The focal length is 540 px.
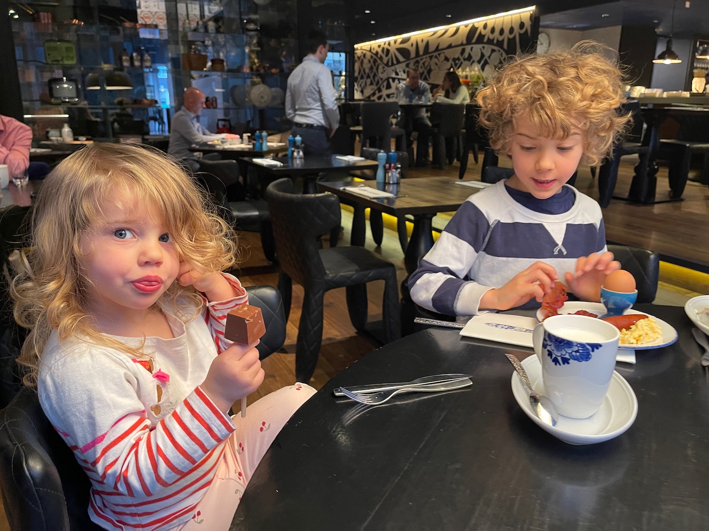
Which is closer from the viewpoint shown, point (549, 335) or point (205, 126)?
point (549, 335)

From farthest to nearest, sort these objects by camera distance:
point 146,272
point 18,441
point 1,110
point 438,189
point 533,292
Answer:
point 1,110 → point 438,189 → point 533,292 → point 146,272 → point 18,441

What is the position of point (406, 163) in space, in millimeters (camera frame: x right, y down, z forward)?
(560, -1104, 5793)

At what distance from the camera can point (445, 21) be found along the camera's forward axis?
1171cm

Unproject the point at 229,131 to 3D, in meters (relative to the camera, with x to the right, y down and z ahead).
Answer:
(-1.71, -1.83, 7.34)

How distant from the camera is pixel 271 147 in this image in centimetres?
550

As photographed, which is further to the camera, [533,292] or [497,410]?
[533,292]

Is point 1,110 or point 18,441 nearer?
point 18,441

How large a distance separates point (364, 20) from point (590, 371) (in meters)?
14.7

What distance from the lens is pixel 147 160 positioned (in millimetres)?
975

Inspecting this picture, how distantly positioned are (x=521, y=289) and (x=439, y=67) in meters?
12.4

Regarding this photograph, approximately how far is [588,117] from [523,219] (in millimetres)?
304

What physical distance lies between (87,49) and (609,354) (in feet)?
23.6

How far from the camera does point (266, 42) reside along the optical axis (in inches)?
287

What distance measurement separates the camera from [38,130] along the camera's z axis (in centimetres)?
618

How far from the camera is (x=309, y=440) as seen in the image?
673 mm

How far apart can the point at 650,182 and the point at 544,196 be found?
5.10m

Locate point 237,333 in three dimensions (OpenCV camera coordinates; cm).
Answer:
(-15, 9, 67)

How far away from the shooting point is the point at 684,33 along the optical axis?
6.63m

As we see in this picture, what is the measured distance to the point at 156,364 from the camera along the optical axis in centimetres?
99

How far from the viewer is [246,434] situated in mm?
1115

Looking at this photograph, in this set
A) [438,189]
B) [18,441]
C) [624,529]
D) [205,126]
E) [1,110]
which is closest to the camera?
[624,529]

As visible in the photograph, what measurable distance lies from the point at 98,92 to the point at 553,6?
6946mm
